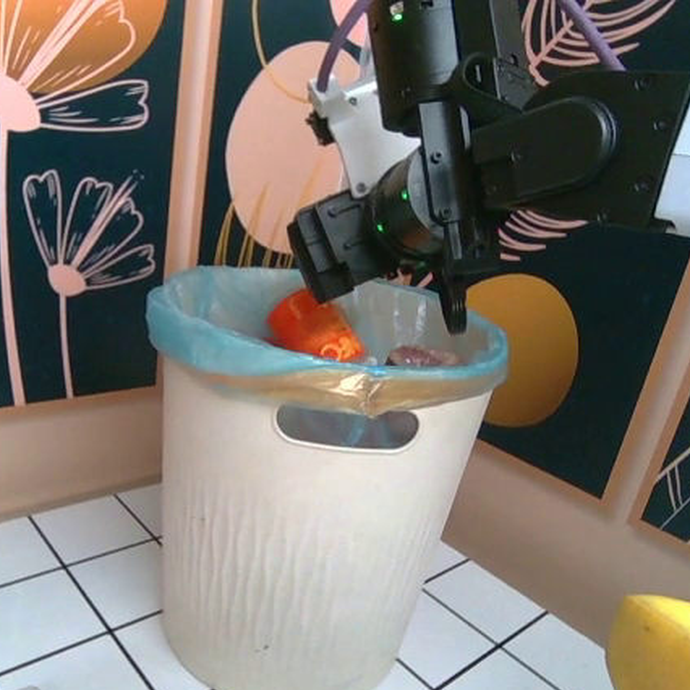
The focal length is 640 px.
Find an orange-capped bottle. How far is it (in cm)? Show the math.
Position in the image: (310, 327)
Edges: (271, 312), (353, 333)
Apparent span = sqrt((353 - 271)^2 + (333 - 312)^2) = 85 px
Physical span ≈ 6.8 cm
Distance = focal length * physical span / apparent span = 640 * 6.8 / 85 = 51.2 cm
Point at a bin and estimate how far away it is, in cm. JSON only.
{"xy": [313, 470], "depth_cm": 40.0}
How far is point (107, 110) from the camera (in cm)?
62.4
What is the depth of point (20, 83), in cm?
56.7
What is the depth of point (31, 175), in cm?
60.2
